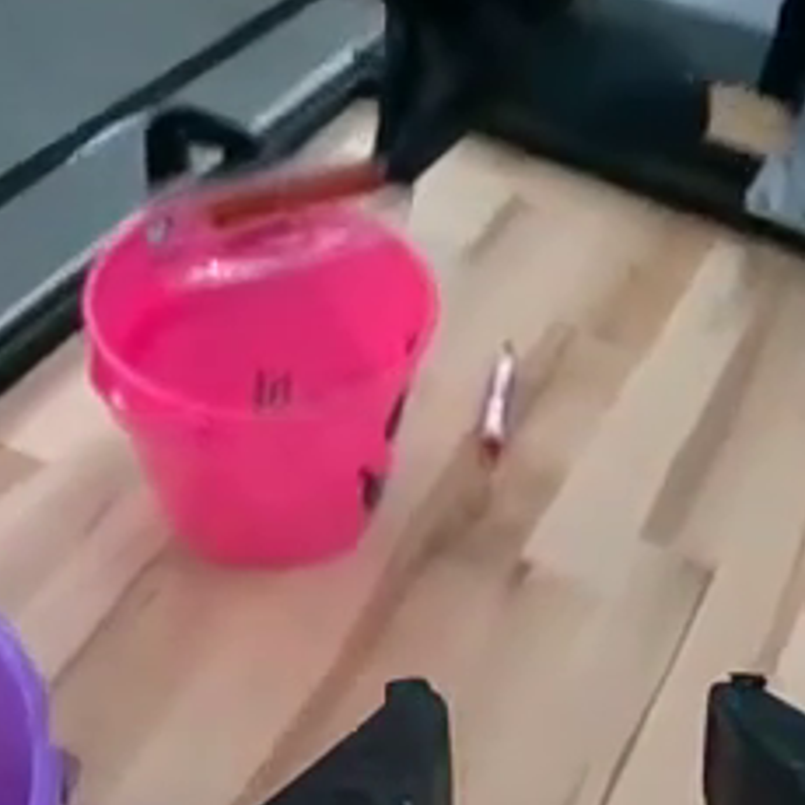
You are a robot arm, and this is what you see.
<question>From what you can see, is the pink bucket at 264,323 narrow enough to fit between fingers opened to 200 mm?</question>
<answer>yes</answer>
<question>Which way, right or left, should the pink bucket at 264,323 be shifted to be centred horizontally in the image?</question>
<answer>right</answer>
